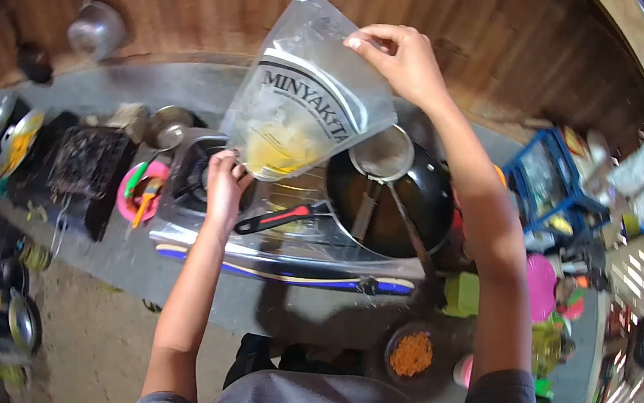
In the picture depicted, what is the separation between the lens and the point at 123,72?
58.9cm

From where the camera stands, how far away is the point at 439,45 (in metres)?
0.46

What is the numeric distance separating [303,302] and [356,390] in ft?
1.46

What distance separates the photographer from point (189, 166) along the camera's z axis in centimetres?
62.4

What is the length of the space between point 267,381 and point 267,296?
0.42 metres

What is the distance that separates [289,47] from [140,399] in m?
0.46

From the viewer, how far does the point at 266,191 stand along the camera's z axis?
63.2 centimetres

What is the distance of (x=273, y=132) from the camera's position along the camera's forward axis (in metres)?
0.37

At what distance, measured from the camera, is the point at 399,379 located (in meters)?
0.58

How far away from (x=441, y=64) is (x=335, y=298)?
64.6 cm

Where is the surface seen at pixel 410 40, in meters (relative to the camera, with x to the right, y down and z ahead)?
(0.095, -0.167, 0.224)

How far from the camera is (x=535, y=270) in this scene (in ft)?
1.90

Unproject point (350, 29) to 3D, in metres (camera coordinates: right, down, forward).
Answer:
(0.036, -0.199, 0.254)

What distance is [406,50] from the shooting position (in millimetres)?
230

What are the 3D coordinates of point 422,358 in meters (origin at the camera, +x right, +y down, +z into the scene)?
(0.295, 0.447, 0.608)

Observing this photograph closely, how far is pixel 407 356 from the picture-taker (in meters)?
0.61
